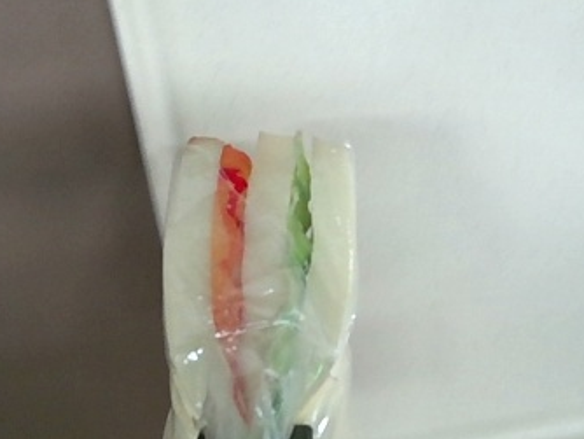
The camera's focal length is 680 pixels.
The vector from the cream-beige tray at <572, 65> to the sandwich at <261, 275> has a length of 0.156m.
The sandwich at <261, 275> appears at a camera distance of 0.149m.
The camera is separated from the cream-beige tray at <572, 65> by 0.238m.
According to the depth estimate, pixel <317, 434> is 0.146m from the camera.
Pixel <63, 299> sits 0.265m from the camera.
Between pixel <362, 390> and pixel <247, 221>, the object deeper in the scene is pixel <362, 390>.
